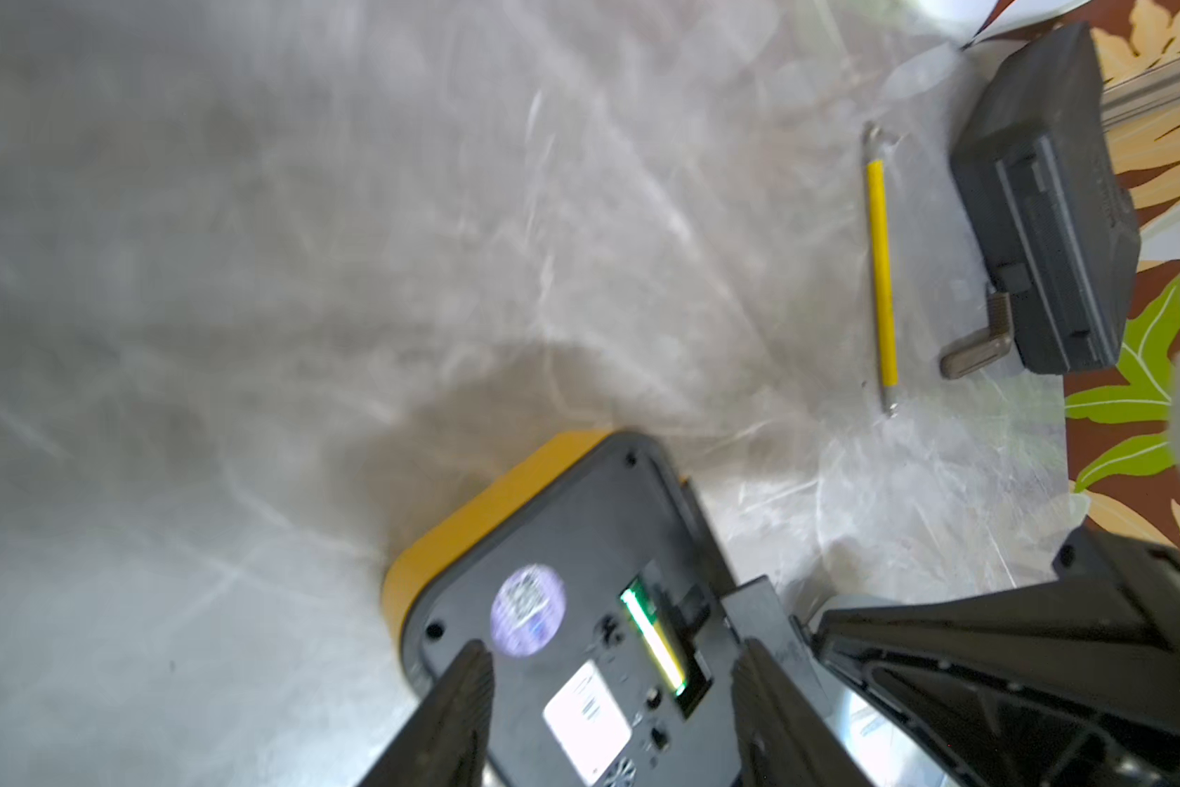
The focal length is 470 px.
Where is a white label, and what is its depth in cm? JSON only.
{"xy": [584, 716], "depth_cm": 14.8}
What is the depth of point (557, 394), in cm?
18.8
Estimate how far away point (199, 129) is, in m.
0.131
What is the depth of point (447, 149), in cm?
16.8
